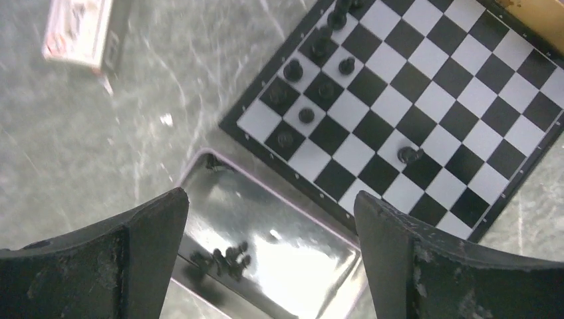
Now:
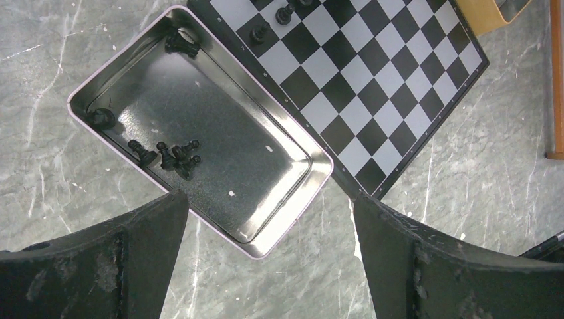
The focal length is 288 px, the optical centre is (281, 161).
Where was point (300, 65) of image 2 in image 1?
[332, 157]
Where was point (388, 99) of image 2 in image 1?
[442, 167]
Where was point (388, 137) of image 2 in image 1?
[448, 210]
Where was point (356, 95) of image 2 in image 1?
[399, 172]
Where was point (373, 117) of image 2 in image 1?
[425, 191]
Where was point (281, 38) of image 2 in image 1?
[307, 137]
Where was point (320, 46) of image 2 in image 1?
[351, 132]
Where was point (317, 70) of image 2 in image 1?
[351, 157]
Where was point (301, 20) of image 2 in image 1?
[326, 113]
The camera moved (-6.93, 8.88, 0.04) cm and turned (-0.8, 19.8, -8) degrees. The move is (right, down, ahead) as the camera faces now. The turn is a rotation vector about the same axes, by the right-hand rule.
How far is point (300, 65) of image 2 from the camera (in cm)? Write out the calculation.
Same point in image 1: (332, 157)
Lens distortion: small
Without the rotation = (332, 157) rotated by (0.8, -19.8, 8) degrees = (232, 153)
Shift in y = 153 − 65 = 88 px
Pixels from centre = 153 − 161 = -8 px
Depth = (focal length × move down − pixels from centre × move ahead) ÷ shift = (288 × 8.88 − (-8) × 0.04) ÷ 88 = (2557.44 − (-0.32)) ÷ 88 = 2557.76 ÷ 88 = 29.1 cm
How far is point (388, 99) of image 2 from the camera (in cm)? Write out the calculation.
Same point in image 1: (442, 167)
Lens distortion: small
Without the rotation = (442, 167) rotated by (0.8, -19.8, 8) degrees = (327, 176)
Shift in y = 176 − 99 = 77 px
Pixels from centre = 176 − 161 = 15 px
Depth = (focal length × move down − pixels from centre × move ahead) ÷ shift = (288 × 8.88 − 15 × 0.04) ÷ 77 = (2557.44 − 0.6) ÷ 77 = 2556.84 ÷ 77 = 33.2 cm
